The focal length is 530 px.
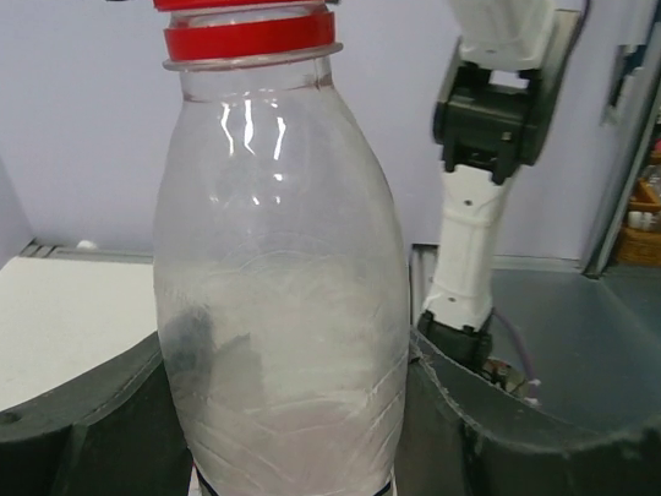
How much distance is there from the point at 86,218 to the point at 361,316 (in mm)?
1014

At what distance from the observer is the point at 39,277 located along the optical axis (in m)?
0.911

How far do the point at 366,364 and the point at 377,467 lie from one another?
0.024m

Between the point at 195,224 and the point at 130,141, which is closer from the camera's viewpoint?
the point at 195,224

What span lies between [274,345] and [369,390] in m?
0.022

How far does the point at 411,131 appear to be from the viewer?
2.721ft

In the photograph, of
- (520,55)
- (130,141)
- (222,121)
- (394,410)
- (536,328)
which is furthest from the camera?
(130,141)

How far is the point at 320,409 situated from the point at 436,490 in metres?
0.025

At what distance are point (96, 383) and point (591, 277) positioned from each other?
3.042ft

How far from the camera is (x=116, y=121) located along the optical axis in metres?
0.873

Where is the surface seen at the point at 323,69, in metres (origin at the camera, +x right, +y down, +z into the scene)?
(-0.001, -0.031, 0.094)

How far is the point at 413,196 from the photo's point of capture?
89.4cm

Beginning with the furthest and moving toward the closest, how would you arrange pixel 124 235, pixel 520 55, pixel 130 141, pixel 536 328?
pixel 124 235 > pixel 130 141 > pixel 536 328 > pixel 520 55

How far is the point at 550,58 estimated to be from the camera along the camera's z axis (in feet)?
1.427

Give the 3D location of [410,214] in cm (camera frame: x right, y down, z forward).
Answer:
(13.6, -5.6, 91.6)

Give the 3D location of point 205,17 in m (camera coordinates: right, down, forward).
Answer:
(-0.020, -0.036, 0.083)

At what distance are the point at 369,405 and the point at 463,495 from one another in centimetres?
3.4

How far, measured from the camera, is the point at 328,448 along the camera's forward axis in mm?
101

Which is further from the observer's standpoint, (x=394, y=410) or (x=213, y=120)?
(x=394, y=410)

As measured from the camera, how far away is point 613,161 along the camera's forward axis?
2.625 ft

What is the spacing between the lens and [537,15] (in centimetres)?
39.4

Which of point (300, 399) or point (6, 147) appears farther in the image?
point (6, 147)

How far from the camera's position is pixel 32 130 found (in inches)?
35.37
